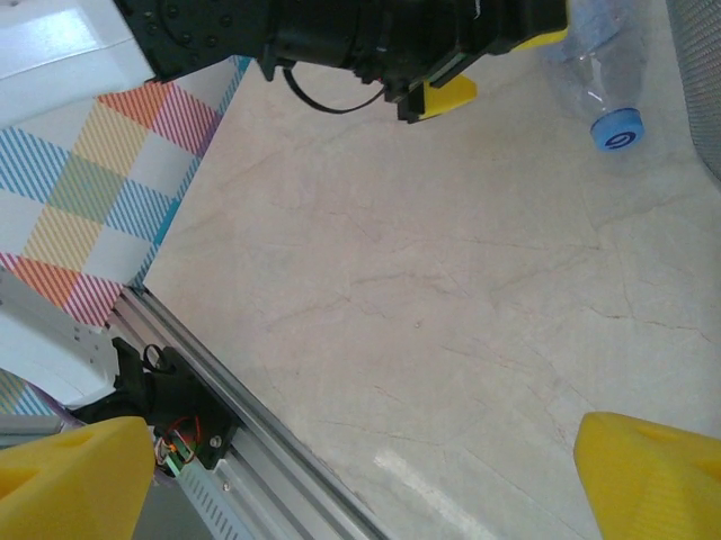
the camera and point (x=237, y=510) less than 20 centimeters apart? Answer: No.
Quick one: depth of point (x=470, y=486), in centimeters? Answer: Approximately 33.9 centimeters.
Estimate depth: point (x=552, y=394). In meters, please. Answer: Approximately 0.323 meters.
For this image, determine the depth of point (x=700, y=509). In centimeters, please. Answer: Approximately 6.1 centimeters.
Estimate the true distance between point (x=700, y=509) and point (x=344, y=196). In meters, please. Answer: Approximately 0.471 meters.
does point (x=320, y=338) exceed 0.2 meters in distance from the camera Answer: Yes.
